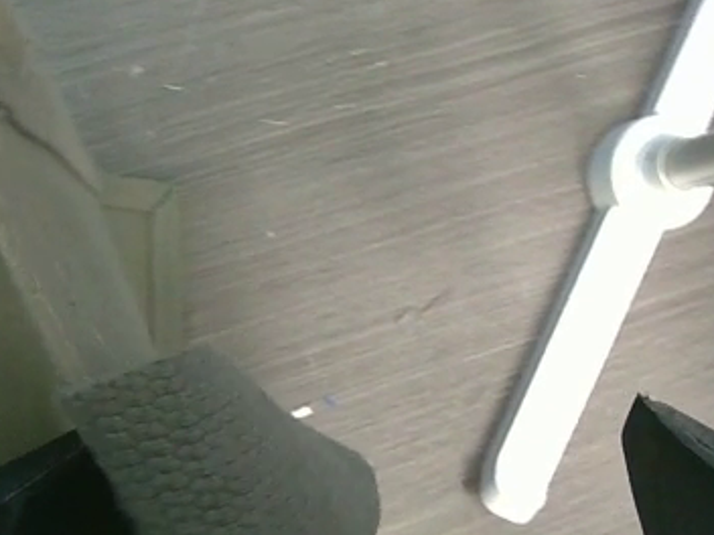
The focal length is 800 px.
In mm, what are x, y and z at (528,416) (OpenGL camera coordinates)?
(84, -73, -383)

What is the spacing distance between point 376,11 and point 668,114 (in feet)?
0.502

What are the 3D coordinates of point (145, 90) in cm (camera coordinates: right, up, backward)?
(-9.7, 8.1, -38.0)

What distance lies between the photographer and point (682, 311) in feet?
1.359

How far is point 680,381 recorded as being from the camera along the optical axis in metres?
0.413

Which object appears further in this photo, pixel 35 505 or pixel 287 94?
pixel 287 94

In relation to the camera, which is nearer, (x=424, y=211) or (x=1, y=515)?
(x=1, y=515)

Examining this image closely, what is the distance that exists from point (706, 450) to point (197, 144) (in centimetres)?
31.1

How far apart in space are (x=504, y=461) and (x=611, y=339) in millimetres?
80

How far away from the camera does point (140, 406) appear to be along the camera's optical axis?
102 millimetres

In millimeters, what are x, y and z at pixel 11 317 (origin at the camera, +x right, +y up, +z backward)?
(-156, -23, -368)

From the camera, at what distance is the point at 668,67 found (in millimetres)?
401

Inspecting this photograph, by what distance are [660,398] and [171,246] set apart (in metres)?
0.262

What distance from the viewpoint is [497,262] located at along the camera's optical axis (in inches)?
15.78

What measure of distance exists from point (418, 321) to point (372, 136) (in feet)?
0.305

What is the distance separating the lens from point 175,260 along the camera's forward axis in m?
0.377

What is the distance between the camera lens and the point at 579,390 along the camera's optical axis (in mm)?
385

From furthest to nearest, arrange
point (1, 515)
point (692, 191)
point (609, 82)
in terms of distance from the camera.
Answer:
point (609, 82)
point (692, 191)
point (1, 515)

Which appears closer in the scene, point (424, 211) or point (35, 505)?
point (35, 505)

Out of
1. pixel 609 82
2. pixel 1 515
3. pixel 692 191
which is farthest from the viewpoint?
pixel 609 82

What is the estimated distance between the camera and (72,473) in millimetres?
110

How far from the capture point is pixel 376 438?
391 mm

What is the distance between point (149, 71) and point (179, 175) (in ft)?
0.161
